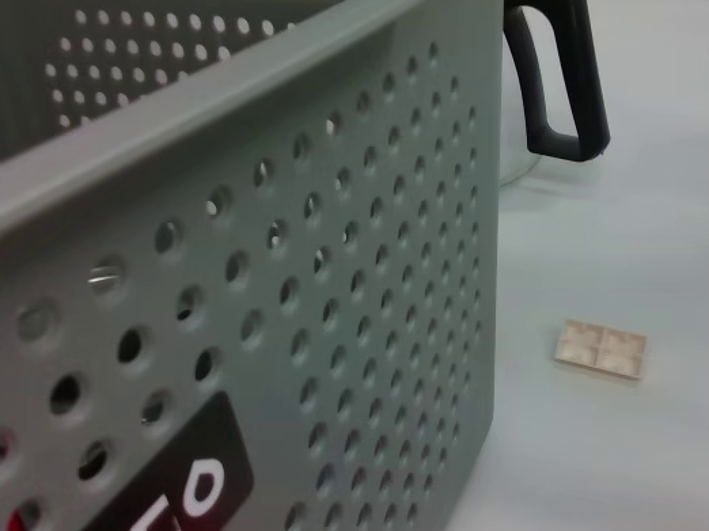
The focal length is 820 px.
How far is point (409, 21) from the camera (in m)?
0.153
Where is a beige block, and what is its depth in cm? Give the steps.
Location: (599, 346)
Edges: (557, 339), (643, 358)
Apparent size = sqrt((643 - 557)**2 + (358 - 339)**2) = 88 px
Actual size ~ 3.2 cm
Distance = focal length * actual size / apparent size = 820 * 3.2 / 88 = 29.8 cm
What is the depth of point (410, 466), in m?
0.194
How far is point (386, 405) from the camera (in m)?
0.174
